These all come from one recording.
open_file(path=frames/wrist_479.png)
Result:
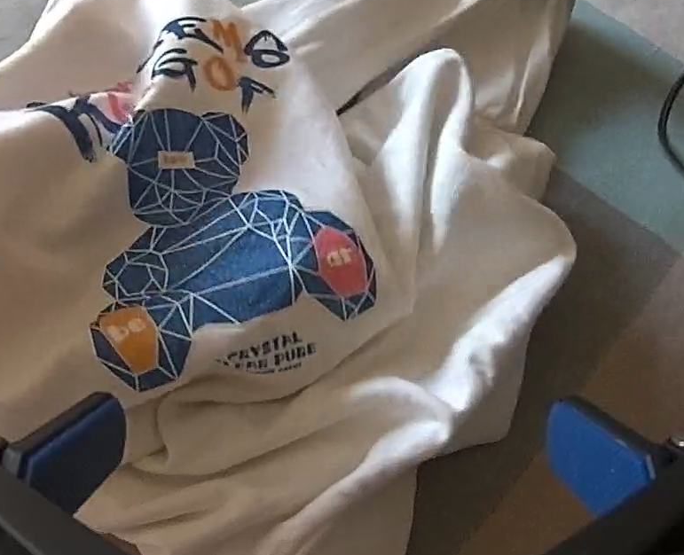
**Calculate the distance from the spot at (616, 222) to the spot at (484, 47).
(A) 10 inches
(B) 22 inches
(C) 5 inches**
C

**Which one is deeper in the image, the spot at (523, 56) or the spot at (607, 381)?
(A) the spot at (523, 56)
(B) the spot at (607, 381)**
A

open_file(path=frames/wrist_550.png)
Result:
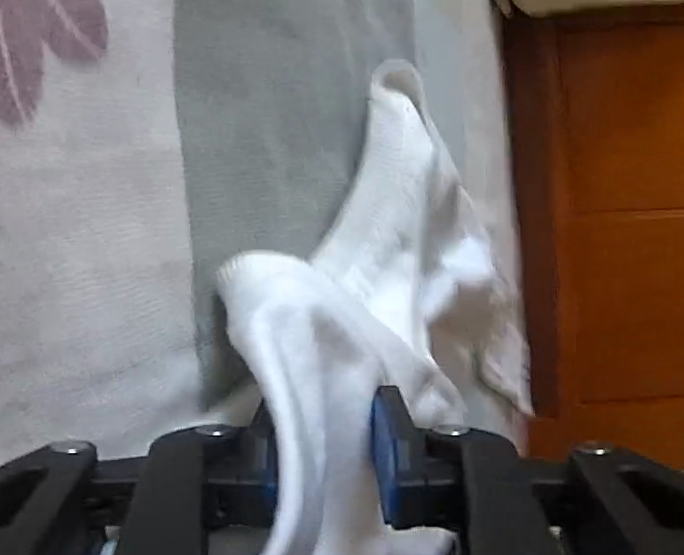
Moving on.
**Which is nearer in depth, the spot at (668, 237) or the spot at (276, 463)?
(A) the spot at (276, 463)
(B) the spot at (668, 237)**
A

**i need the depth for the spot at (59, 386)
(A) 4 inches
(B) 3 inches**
A

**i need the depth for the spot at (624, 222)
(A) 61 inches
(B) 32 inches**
B

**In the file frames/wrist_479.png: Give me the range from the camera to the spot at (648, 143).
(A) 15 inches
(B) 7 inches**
A

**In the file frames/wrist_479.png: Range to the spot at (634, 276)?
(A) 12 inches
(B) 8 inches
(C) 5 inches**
A

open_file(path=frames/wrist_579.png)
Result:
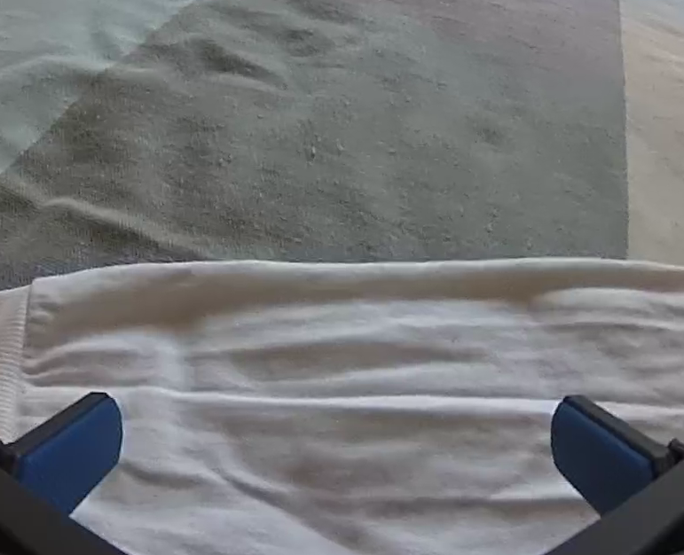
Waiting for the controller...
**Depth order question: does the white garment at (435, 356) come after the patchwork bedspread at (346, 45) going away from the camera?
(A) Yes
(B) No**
B

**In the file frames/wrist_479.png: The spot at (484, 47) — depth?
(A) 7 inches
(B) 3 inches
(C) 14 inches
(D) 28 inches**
C

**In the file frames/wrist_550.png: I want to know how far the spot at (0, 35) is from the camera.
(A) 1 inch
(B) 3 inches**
B

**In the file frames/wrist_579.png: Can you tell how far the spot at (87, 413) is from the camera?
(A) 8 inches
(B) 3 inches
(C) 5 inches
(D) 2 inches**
C

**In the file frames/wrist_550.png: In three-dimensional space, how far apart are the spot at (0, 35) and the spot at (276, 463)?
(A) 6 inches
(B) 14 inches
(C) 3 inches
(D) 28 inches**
C

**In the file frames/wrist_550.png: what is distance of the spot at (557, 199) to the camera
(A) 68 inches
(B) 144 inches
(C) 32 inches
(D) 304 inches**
C

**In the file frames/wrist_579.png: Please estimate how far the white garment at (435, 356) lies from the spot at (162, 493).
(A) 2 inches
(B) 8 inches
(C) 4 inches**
C

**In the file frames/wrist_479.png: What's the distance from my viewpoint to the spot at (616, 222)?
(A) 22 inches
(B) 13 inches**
B

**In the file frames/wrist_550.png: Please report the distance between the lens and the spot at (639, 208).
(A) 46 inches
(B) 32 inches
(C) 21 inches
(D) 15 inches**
B

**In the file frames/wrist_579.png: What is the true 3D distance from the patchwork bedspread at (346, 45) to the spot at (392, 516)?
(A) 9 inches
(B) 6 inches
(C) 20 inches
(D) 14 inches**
A

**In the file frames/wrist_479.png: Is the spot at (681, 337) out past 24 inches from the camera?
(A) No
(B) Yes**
A

